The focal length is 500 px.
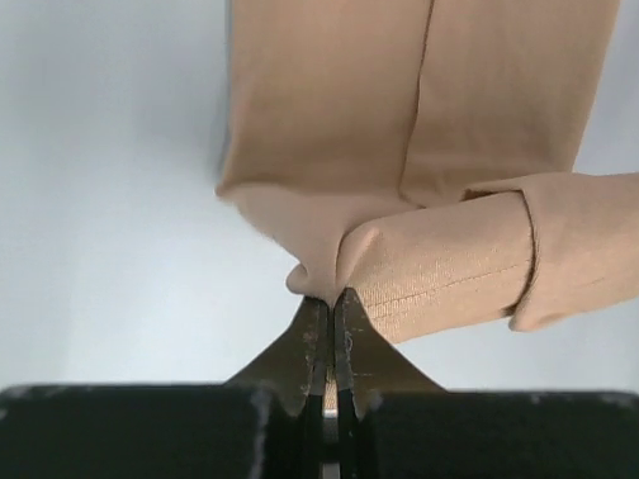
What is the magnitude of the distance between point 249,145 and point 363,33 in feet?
0.246

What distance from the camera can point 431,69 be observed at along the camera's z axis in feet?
0.817

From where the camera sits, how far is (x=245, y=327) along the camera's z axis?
0.269 m

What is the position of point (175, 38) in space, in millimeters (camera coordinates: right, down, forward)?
(-61, -85, 211)

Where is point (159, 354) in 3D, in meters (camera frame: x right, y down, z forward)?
(-0.083, 0.059, 0.258)

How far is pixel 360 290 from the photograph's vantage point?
14.7cm

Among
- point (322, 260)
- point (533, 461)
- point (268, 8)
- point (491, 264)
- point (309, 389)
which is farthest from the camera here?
point (268, 8)

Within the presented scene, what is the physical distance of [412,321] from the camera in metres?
0.160

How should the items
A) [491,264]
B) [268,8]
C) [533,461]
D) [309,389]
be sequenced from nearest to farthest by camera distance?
1. [533,461]
2. [309,389]
3. [491,264]
4. [268,8]

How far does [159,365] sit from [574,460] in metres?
0.255

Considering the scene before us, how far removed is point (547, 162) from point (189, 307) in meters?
0.223

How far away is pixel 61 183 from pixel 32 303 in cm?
5.9

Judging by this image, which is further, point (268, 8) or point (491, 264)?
point (268, 8)

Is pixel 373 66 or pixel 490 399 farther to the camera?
pixel 373 66

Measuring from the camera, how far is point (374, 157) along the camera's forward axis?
0.256 metres

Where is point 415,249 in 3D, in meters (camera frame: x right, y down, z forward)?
(0.030, 0.003, 0.156)

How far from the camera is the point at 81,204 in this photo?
222 mm

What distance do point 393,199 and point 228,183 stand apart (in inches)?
3.40

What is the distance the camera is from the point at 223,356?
10.68 inches

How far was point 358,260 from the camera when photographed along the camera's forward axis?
0.482 feet

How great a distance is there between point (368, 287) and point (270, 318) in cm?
13.4

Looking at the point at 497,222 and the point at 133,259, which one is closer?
the point at 497,222

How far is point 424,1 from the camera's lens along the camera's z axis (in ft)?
0.772
